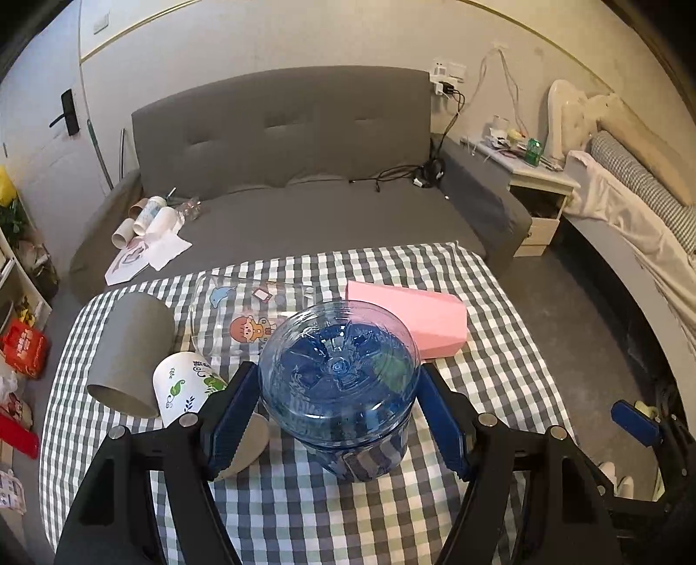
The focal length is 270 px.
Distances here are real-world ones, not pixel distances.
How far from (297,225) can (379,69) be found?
65.5cm

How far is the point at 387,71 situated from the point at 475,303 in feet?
3.00

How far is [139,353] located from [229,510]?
140 millimetres

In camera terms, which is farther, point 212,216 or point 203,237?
point 212,216

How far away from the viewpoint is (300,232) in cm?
70.4

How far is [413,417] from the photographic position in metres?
0.19

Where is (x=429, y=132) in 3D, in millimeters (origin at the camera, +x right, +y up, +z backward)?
(348, 630, -838)

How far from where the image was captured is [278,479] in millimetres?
158

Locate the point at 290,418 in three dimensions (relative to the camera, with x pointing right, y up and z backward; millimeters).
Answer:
(-18, -47, -95)

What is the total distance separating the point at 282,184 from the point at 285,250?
402 mm

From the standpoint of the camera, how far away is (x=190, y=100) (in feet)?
2.15

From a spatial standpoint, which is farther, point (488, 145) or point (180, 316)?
point (488, 145)

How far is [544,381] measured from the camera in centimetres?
19.5

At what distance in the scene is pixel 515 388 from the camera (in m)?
0.20

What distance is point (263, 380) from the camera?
0.11m

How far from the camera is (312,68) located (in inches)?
26.12

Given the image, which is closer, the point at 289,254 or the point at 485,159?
the point at 289,254
